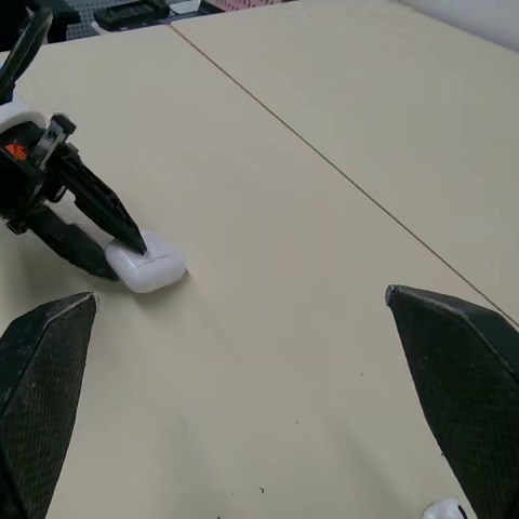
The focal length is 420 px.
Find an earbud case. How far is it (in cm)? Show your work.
Position in the image: (151, 268)
Edges: (116, 272), (175, 250)
Span in pixels = √((175 - 116)² + (272 - 250)²) = 63 px
True span ≈ 4.2 cm
Depth = focal length · true span / span in pixels = 420 · 4.2 / 63 = 28.0 cm
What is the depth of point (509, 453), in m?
0.063
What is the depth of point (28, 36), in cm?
18.6
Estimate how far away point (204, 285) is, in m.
0.289
